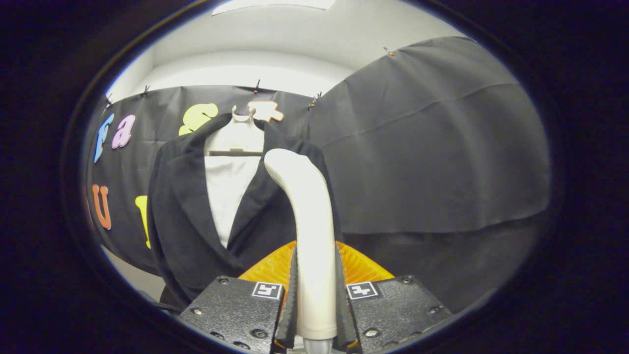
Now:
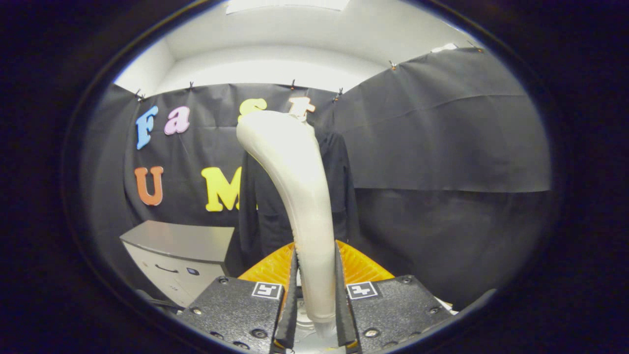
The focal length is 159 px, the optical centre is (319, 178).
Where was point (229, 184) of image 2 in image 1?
hidden
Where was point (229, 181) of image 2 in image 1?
hidden
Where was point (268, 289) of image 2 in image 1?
on the gripper
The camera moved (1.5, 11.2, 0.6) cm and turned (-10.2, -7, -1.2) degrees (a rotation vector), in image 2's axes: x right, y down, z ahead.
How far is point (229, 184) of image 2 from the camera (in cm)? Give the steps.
Match in image 1: hidden, so can't triangulate
Depth: about 60.2 cm
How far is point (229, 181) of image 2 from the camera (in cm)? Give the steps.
Match in image 1: hidden, so can't triangulate
Depth: about 60.3 cm
